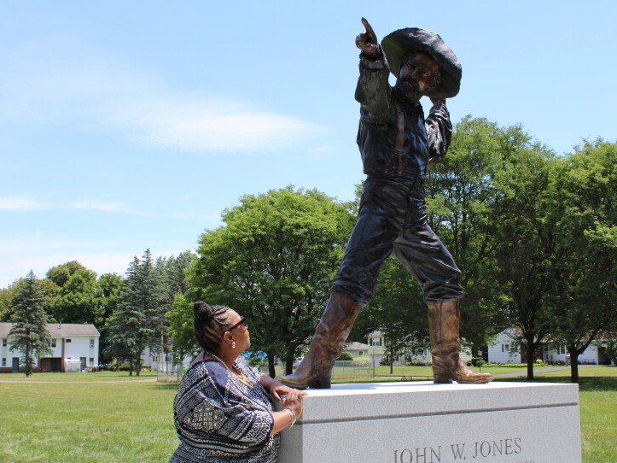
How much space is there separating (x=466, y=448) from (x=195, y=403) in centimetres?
206

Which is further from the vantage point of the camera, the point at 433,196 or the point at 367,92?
the point at 433,196

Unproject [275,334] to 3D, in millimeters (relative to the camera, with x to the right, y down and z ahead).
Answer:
(-1701, 5269, 33780)

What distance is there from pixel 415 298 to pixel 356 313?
86.3 ft

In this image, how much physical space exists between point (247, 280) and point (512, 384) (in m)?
29.6

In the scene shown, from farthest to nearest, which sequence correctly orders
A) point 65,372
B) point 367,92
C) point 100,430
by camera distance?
point 65,372
point 100,430
point 367,92

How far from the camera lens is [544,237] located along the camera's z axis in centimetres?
3321

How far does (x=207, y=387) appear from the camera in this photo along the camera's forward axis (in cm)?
340

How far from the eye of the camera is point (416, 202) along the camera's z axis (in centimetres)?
521

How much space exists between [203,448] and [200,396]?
283 mm

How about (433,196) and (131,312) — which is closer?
(433,196)

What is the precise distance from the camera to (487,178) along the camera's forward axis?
104ft

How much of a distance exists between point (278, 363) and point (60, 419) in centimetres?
2333

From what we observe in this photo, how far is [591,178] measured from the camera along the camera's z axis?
30.0 meters

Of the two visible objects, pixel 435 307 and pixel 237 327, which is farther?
pixel 435 307

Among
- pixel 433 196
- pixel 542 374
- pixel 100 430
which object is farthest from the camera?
pixel 542 374

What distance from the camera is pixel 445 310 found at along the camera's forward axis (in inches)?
208

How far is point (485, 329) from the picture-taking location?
31058 mm

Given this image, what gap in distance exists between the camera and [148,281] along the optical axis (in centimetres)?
6786

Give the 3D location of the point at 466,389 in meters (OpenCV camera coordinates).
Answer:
(1.10, 1.10, 4.54)

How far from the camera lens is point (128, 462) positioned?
9.97m

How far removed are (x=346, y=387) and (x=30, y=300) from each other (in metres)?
63.1

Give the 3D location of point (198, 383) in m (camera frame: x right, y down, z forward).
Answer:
(-0.57, 0.79, 3.41)
